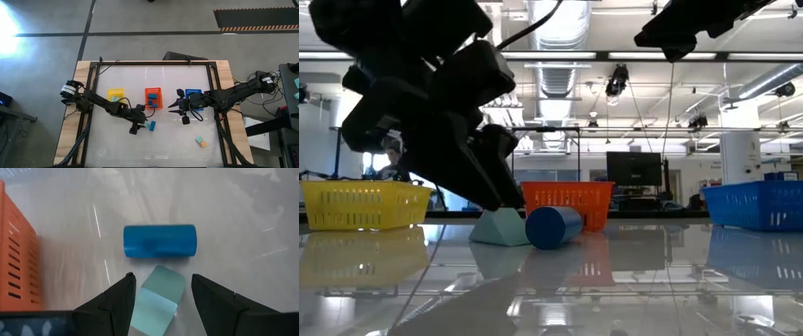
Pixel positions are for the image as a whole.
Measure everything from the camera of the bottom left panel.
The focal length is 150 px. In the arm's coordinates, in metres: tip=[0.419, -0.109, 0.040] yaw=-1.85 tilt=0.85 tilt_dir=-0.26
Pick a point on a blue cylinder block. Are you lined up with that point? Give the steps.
Blue cylinder block: pixel (159, 242)
Going straight down, the gripper lands at: (163, 284)
Error right in the picture ≈ -0.002 m
Error up in the picture ≈ 0.037 m
Picture right, in the arm's axes = (cos(yaw), sin(yaw)) = (cos(-1.85), sin(-1.85)) = (-0.276, -0.961)
Picture up, in the arm's axes = (-sin(yaw), cos(yaw)) = (0.961, -0.276)
Move = error right × picture right + error up × picture up = -0.002 × (-0.276, -0.961) + 0.037 × (0.961, -0.276) = (0.036, -0.008) m
New position = tip + move = (0.419, -0.109) + (0.036, -0.008) = (0.455, -0.117) m
Distance to move = √(0.036² + (-0.008)²) = 0.037 m
Lined up (within 0.02 m)? 0.037 ≥ 0.02, so no
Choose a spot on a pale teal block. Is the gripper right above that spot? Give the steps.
Pale teal block: pixel (156, 296)
Going straight down, the gripper lands at: (163, 284)
Error right in the picture ≈ -0.006 m
Error up in the picture ≈ -0.009 m
Picture right, in the arm's axes = (cos(yaw), sin(yaw)) = (cos(-1.85), sin(-1.85)) = (-0.276, -0.961)
Picture up, in the arm's axes = (-sin(yaw), cos(yaw)) = (0.961, -0.276)
Move = error right × picture right + error up × picture up = -0.006 × (-0.276, -0.961) + (-0.009) × (0.961, -0.276) = (-0.007, 0.008) m
New position = tip + move = (0.419, -0.109) + (-0.007, 0.008) = (0.412, -0.101) m
Distance to move = √((-0.007)² + 0.008²) = 0.011 m
Lined up (within 0.02 m)? 0.011 < 0.02, so yes
